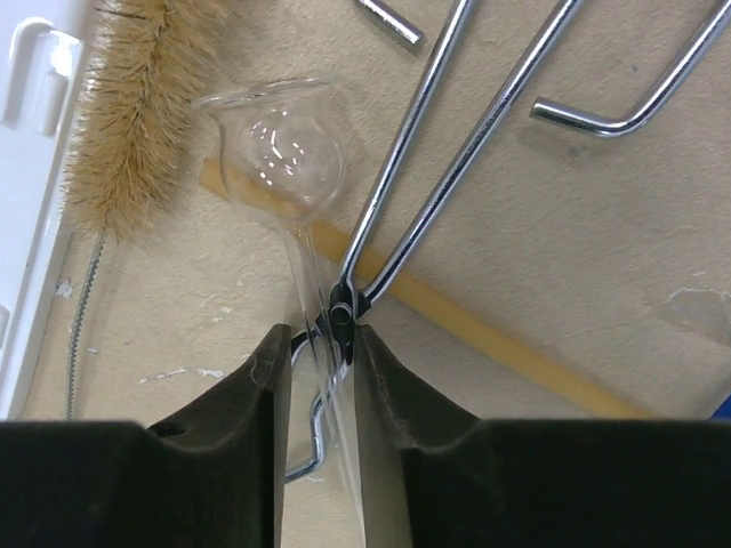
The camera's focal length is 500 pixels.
What distance separates the metal forceps near (x=344, y=299) from the camera? I need it in mm. Answer in a sentence. The metal forceps near (x=344, y=299) lies at roughly 146 millimetres from the camera.
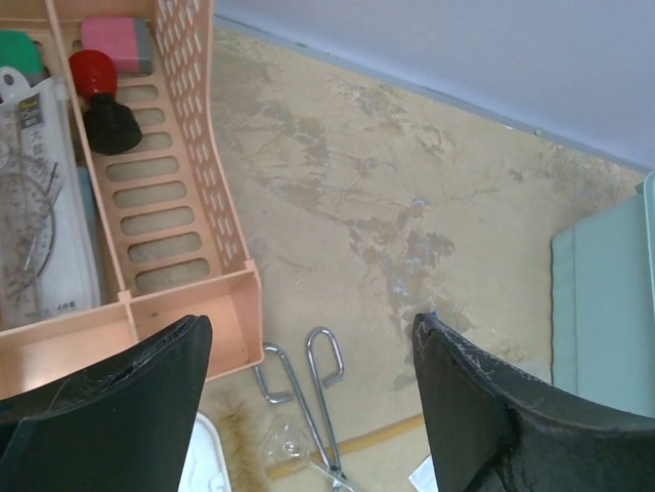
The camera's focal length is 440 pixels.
What distance separates the organizer near (x=236, y=308) from the camera? I need it in mm. Answer in a sentence. The organizer near (x=236, y=308) lies at roughly 362 millimetres from the camera.
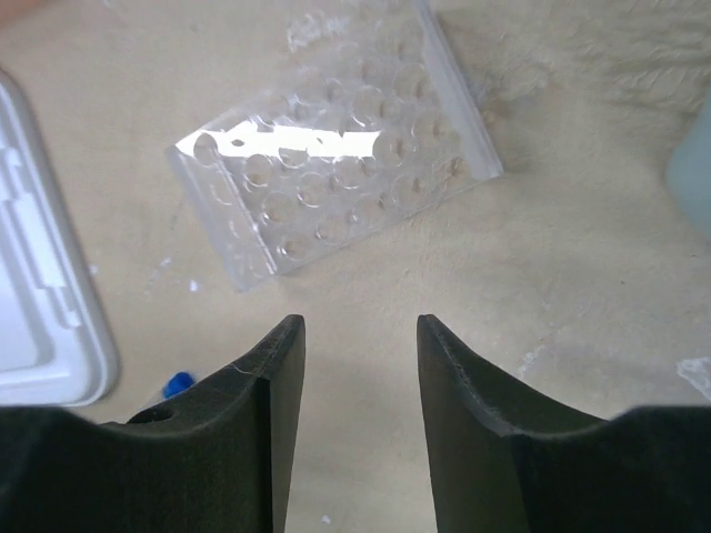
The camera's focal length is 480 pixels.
What distance separates the point at (x=648, y=385) from the camera? I need it in mm. Answer in a sentence. The point at (x=648, y=385) lies at roughly 223 millimetres from the camera.
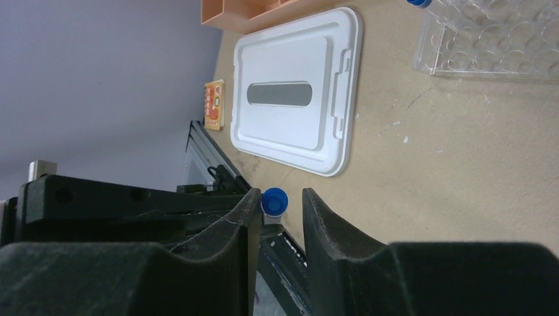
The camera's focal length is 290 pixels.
What distance separates the small packet near (x=215, y=104) from the camera? I need it in mm. Answer in a sentence. The small packet near (x=215, y=104) lies at roughly 642 millimetres from the camera.
